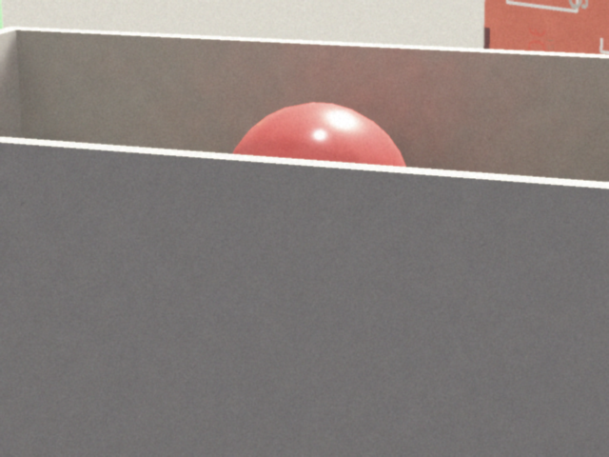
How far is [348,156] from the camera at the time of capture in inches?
20.43

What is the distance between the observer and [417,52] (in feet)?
1.933

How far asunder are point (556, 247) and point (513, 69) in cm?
20.2

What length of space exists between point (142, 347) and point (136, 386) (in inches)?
0.48

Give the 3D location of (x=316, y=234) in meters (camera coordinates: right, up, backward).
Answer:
(0.003, -0.002, -0.409)

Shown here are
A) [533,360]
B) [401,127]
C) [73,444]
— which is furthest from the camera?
[401,127]

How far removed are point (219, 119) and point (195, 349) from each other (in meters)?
0.210

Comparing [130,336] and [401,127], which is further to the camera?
[401,127]

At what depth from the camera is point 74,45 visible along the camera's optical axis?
64.0cm

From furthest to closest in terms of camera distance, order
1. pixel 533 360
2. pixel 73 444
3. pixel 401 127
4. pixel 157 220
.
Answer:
1. pixel 401 127
2. pixel 73 444
3. pixel 157 220
4. pixel 533 360

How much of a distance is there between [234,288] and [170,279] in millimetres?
19

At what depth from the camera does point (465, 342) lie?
0.402m

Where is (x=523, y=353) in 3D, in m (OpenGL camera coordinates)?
(0.056, -0.032, -0.397)

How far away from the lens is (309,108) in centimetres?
53.5

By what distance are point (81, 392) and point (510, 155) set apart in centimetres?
21.3

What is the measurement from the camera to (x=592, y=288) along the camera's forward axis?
386 millimetres

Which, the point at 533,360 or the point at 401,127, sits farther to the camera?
the point at 401,127

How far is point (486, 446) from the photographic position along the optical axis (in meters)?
0.407

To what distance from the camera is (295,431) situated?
426 millimetres

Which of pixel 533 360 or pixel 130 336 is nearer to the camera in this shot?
pixel 533 360

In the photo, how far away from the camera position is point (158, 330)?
17.07 inches

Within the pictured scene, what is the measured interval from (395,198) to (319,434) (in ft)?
0.235

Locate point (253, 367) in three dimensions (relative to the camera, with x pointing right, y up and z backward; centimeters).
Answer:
(-1.4, -3.8, -42.6)
